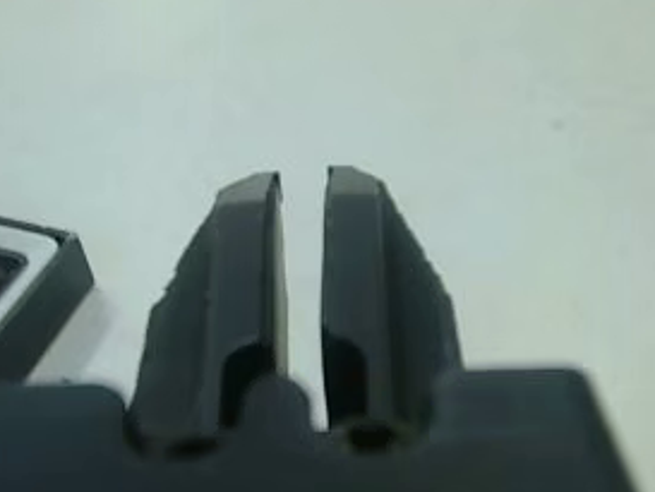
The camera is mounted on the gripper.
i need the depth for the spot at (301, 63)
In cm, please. I'd estimate 30.2 cm.
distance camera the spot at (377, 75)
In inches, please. Looks like 11.6 in.
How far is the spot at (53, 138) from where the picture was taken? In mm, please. Depth: 268 mm.
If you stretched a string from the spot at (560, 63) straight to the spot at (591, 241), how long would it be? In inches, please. My estimate is 4.1 in.
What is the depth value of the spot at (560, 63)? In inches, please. Looks like 11.6 in.
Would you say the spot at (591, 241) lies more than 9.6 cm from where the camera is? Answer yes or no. Yes.
